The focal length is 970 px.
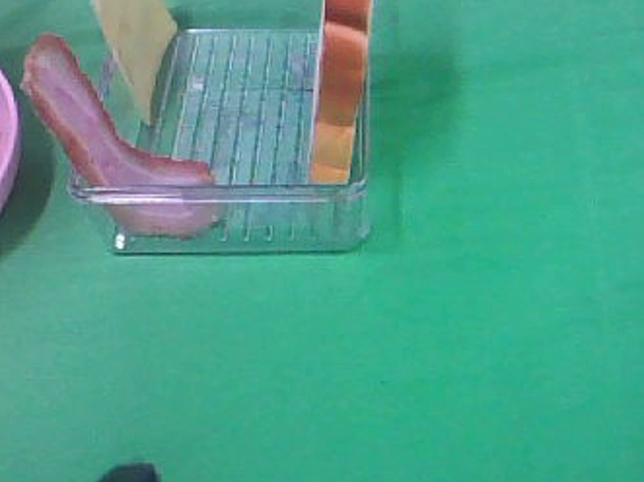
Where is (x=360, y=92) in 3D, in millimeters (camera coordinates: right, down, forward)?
(18, -66, 436)

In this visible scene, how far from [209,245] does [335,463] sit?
131mm

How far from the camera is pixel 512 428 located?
0.39 m

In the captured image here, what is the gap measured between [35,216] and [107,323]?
79 mm

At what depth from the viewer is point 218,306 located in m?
0.45

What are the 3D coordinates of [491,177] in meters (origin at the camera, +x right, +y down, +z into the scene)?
(0.086, -0.032, 0.487)

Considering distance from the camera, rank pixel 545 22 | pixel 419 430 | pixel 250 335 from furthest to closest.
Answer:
pixel 545 22, pixel 250 335, pixel 419 430

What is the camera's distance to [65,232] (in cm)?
48.0

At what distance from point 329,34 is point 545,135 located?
148 mm

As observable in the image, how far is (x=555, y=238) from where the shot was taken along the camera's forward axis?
18.06 inches

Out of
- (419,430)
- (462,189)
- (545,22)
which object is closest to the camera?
(419,430)

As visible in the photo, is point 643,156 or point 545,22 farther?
point 545,22

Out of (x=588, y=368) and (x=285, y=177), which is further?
(x=285, y=177)

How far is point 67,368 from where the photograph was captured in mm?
429

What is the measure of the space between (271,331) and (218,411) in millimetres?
45

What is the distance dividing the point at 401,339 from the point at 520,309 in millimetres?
56

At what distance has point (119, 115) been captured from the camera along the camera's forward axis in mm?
519

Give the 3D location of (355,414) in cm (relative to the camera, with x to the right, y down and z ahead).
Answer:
(1.4, 7.3, 40.3)

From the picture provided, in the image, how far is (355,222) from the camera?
0.46 m

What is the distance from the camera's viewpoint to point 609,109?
0.52m

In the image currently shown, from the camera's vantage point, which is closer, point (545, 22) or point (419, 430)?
point (419, 430)

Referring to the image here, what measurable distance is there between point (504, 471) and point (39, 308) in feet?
0.72

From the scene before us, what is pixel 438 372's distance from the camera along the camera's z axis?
0.41 metres
